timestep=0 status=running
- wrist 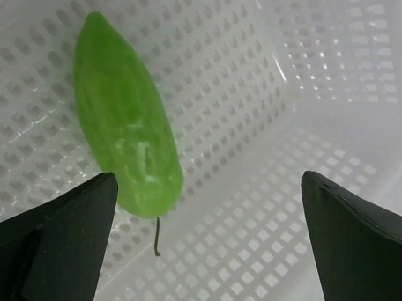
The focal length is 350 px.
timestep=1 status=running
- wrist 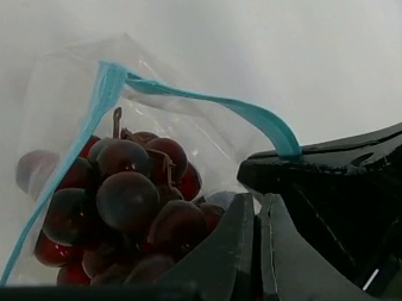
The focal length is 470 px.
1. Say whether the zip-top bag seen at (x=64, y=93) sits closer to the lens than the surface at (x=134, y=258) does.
Nope.
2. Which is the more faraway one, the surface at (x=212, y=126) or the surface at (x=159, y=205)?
The surface at (x=212, y=126).
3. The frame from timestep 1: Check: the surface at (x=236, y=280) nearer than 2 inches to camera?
Nope.
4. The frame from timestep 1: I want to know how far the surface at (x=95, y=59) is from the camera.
11.4 inches.
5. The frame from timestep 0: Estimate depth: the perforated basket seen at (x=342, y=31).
9.5 inches.
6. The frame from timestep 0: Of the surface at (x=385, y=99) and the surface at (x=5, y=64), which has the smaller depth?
The surface at (x=5, y=64).
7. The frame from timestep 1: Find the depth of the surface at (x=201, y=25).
13.2 inches.
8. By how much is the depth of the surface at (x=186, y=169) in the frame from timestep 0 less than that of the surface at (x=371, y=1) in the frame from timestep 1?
6.4 inches.
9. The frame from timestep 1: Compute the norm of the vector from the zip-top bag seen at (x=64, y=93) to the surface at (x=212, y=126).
3.9 inches.
